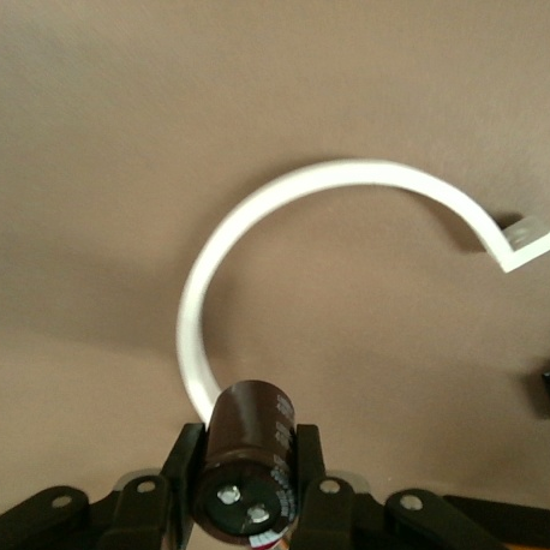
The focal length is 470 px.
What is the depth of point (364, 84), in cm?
19.4
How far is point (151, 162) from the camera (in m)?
0.203
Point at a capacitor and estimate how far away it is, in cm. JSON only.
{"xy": [245, 464], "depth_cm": 12.2}
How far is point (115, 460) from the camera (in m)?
0.255
